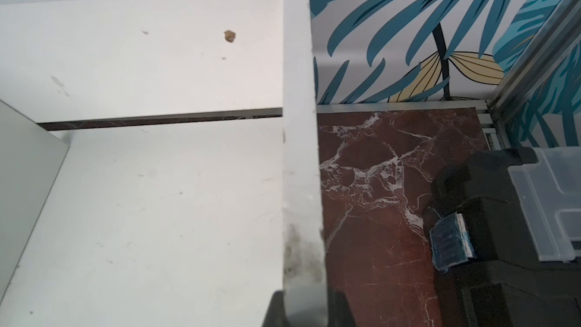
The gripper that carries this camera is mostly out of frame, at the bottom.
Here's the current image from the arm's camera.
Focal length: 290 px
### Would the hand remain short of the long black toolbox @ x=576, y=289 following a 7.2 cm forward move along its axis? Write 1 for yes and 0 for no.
1

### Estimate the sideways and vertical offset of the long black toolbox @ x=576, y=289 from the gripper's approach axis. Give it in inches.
8.2 in right, then 4.4 in down

